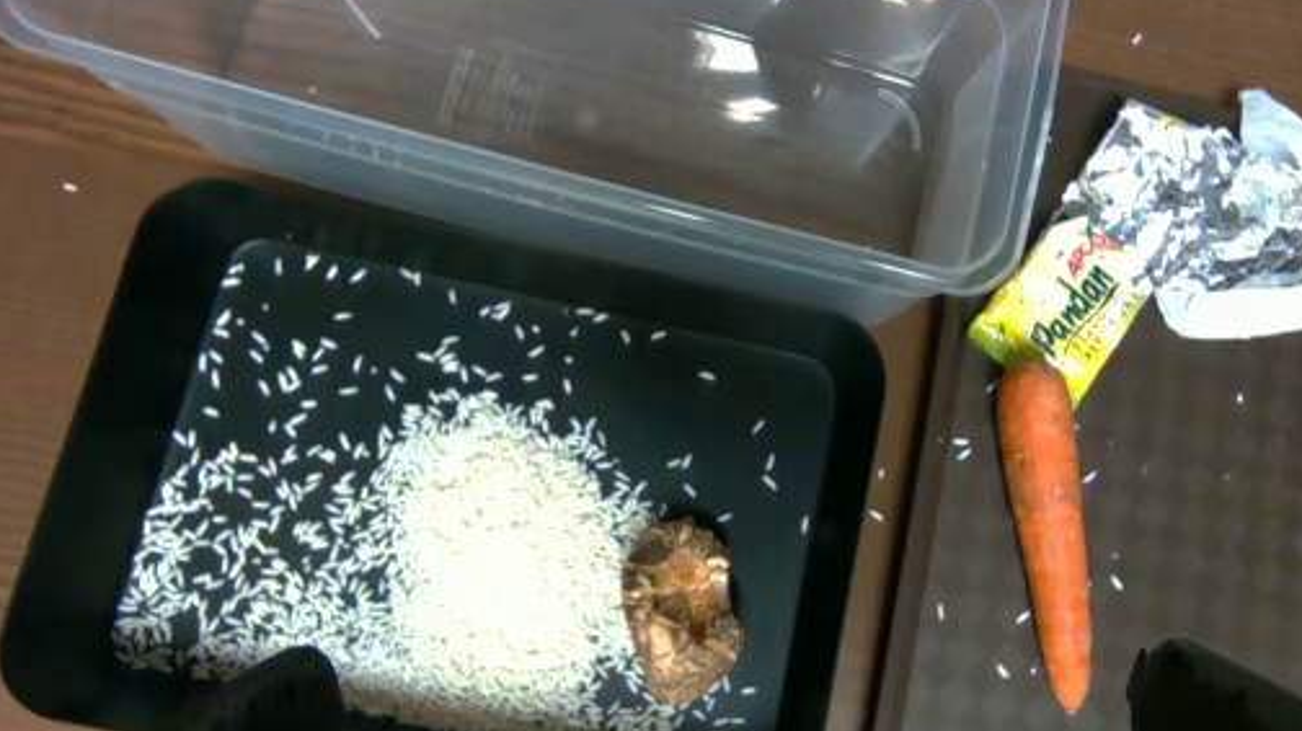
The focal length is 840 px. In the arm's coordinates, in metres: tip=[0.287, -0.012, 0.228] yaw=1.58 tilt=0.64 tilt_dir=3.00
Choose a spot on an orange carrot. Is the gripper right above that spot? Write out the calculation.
Orange carrot: pixel (1042, 533)
Spot straight below the gripper: (670, 584)
Gap right in the image ≈ 0.141 m
Gap up in the image ≈ 0.020 m
Image right, in the arm's axes = (cos(yaw), sin(yaw)) = (cos(1.58), sin(1.58)) = (-0.009, 1.000)
Image up, in the arm's axes = (-sin(yaw), cos(yaw)) = (-1.000, -0.009)
Move = gap right * image right + gap up * image up = 0.141 * (-0.009, 1.000) + 0.020 * (-1.000, -0.009) = (-0.021, 0.141) m
New position = tip + move = (0.287, -0.012) + (-0.021, 0.141) = (0.266, 0.129) m
Length of the move = sqrt((-0.021)^2 + 0.141^2) = 0.143 m
Lined up (within 0.02 m)? 0.143 >= 0.02, so no
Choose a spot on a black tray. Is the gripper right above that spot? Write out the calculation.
Black tray: pixel (63, 569)
Spot straight below the gripper: (670, 584)
Gap right in the image ≈ -0.205 m
Gap up in the image ≈ 0.003 m
Image right, in the arm's axes = (cos(yaw), sin(yaw)) = (cos(1.58), sin(1.58)) = (-0.009, 1.000)
Image up, in the arm's axes = (-sin(yaw), cos(yaw)) = (-1.000, -0.009)
Move = gap right * image right + gap up * image up = -0.205 * (-0.009, 1.000) + 0.003 * (-1.000, -0.009) = (-0.001, -0.205) m
New position = tip + move = (0.287, -0.012) + (-0.001, -0.205) = (0.286, -0.217) m
Length of the move = sqrt((-0.001)^2 + (-0.205)^2) = 0.205 m
Lined up (within 0.02 m)? 0.205 >= 0.02, so no
